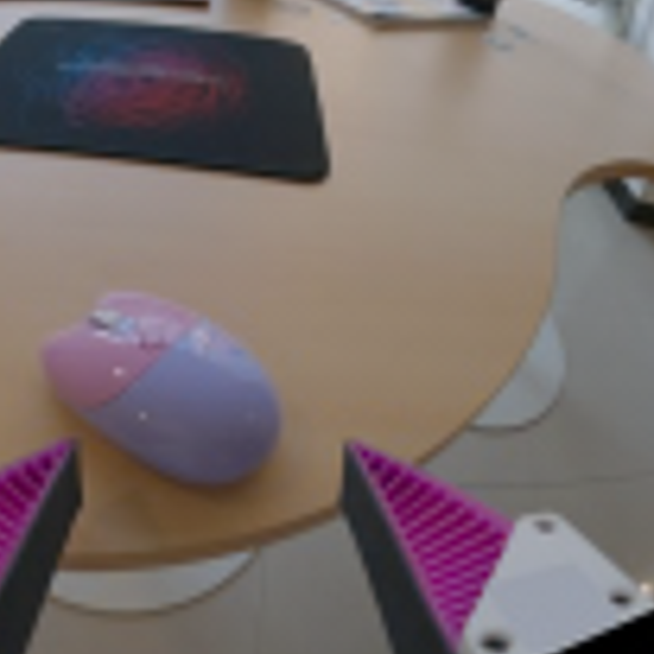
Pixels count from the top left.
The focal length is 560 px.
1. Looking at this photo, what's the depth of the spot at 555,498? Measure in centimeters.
115.1 cm.
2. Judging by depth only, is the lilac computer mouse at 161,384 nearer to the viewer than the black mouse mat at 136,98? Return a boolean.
True
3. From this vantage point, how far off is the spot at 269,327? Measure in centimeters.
27.2 cm.
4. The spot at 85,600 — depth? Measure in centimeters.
77.9 cm.
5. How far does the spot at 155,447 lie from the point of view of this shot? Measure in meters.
0.196 m.
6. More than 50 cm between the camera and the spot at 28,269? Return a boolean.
False
